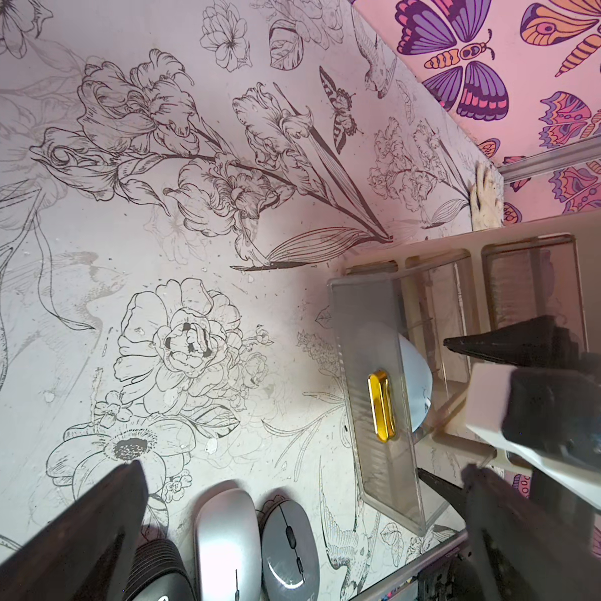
**Question:** If you read the image row by row starting at the top edge, which of the glossy dark grey oval mouse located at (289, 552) or the gold handle comes up first?
A: the glossy dark grey oval mouse
B: the gold handle
**Answer:** B: the gold handle

**Question:** If the items were numbered upward starting from the bottom of the picture, which of the glossy dark grey oval mouse or the gold handle gets the smaller number?
A: the gold handle
B: the glossy dark grey oval mouse
**Answer:** B: the glossy dark grey oval mouse

**Question:** If the gold handle rolls and bumps the glossy dark grey oval mouse, does the glossy dark grey oval mouse get pushed right or left as the camera sees it?
A: left
B: right
**Answer:** A: left

